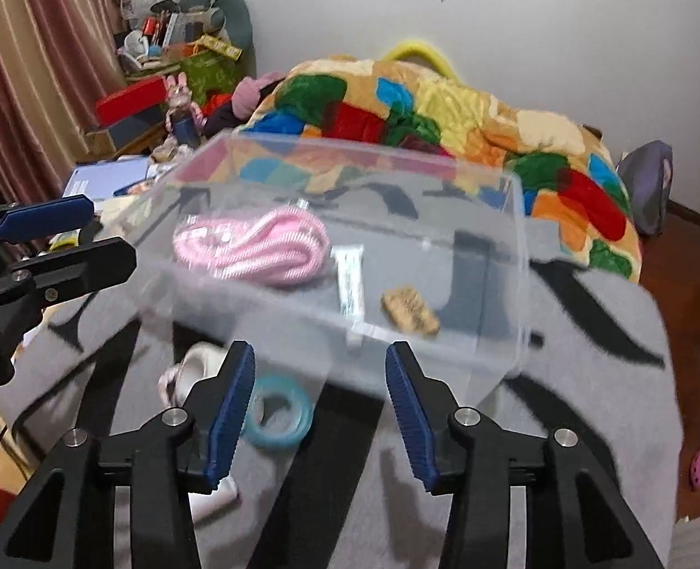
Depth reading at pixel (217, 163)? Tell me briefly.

The depth is 11.0 in.

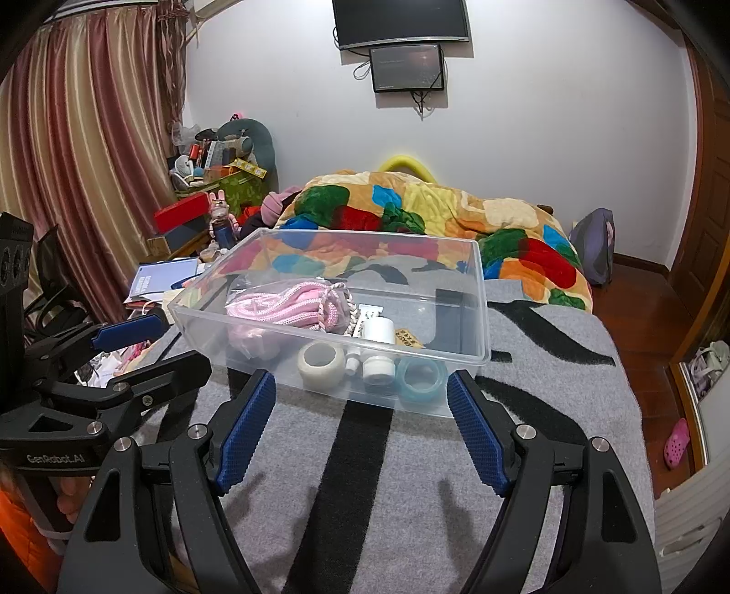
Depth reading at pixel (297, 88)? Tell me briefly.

The depth is 54.3 in.

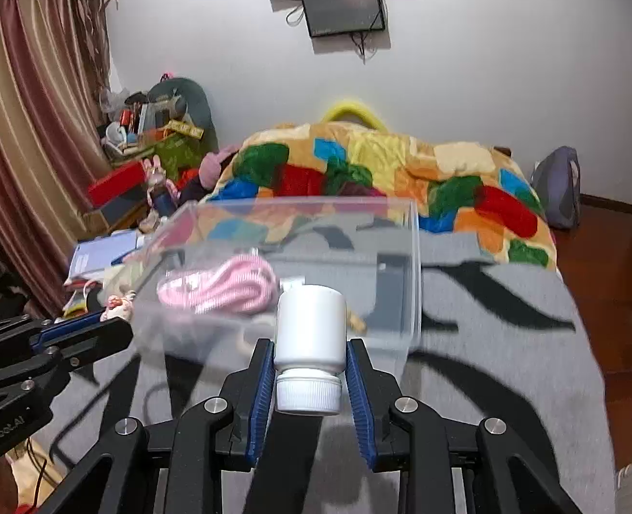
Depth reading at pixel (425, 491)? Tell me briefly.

The depth is 1.7 in.

